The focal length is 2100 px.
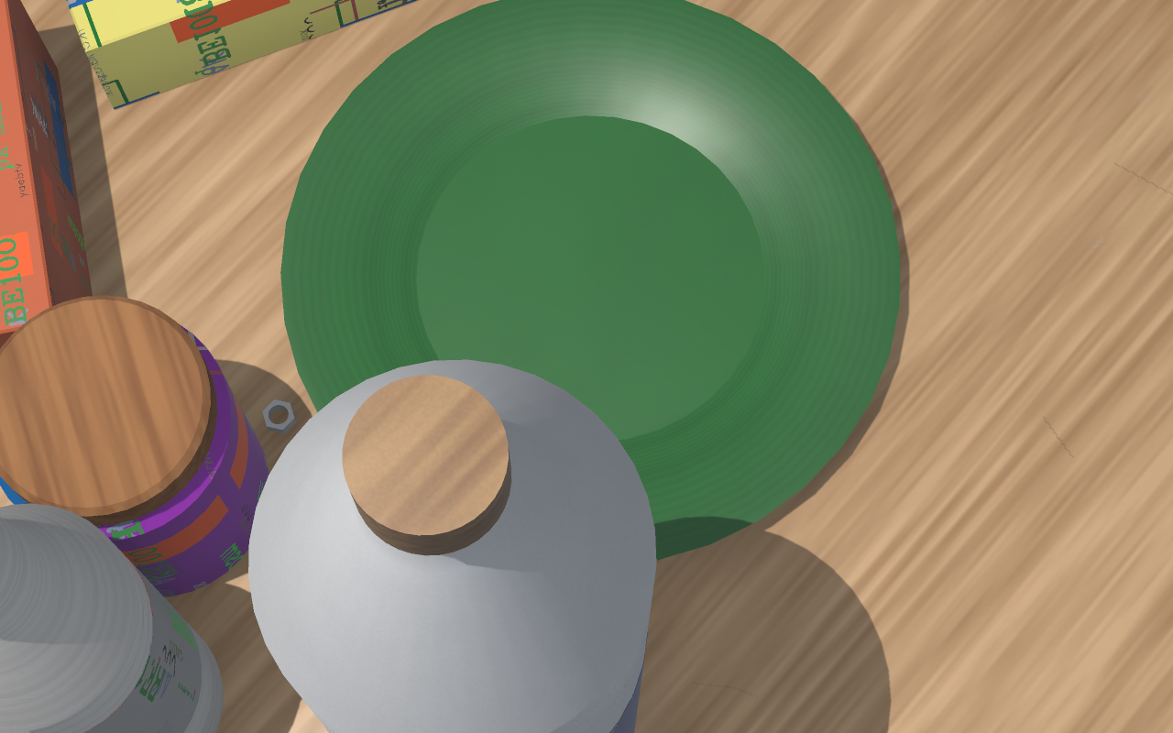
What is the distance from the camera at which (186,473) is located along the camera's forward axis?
597mm

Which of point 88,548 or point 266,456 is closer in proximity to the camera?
point 88,548

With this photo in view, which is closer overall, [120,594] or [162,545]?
[120,594]

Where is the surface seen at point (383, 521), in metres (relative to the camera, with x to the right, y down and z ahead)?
(-0.036, 0.028, 0.375)

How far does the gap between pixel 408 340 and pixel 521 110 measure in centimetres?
9.3

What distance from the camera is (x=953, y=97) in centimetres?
74.2

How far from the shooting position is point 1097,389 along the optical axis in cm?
70.8

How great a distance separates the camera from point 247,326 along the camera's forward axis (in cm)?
71.6

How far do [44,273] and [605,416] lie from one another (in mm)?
187

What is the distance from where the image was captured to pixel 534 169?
729 millimetres

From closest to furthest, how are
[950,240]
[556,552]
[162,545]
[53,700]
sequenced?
1. [556,552]
2. [53,700]
3. [162,545]
4. [950,240]

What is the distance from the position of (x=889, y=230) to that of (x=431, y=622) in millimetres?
343

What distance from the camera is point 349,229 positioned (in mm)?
714

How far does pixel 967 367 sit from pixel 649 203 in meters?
0.122

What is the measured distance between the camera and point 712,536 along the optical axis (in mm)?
677

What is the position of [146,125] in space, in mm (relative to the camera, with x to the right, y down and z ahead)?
(-155, -84, 739)

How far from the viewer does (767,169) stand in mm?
724
